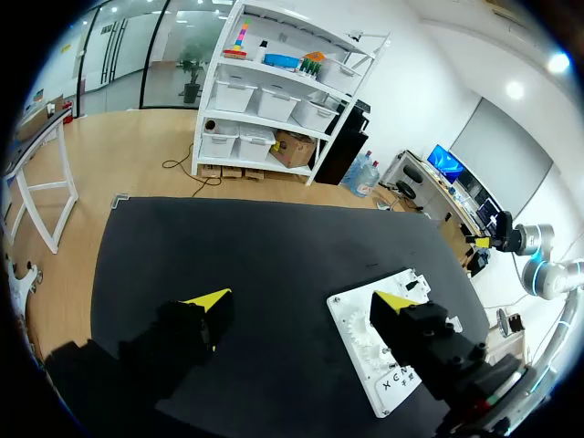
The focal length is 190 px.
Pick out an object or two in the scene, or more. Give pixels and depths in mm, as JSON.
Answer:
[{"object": "board", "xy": [384, 366], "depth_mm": 217}]

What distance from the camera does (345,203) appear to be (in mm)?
1939

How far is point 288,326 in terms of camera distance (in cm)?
24.4

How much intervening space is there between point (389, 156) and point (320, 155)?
133.5 cm

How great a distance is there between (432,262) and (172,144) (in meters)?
2.14

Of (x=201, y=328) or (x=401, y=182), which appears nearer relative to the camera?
(x=201, y=328)

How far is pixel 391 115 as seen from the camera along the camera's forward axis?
6.170 ft

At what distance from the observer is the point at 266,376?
183mm

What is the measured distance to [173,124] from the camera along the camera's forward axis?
5.576 ft

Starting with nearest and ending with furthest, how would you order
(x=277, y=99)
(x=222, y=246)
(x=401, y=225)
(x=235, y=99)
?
(x=222, y=246), (x=401, y=225), (x=235, y=99), (x=277, y=99)

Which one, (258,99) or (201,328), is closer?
(201,328)

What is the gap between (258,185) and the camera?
157.9 centimetres

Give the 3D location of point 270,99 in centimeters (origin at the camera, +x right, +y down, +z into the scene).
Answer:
(-21.4, -87.2, 113.9)

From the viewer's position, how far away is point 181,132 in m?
1.64

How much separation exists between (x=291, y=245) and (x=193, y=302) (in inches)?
10.73

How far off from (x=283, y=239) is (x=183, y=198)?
205 millimetres

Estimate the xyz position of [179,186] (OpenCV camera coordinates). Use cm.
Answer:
(-89.6, -26.8, 119.6)

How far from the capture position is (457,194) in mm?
2156
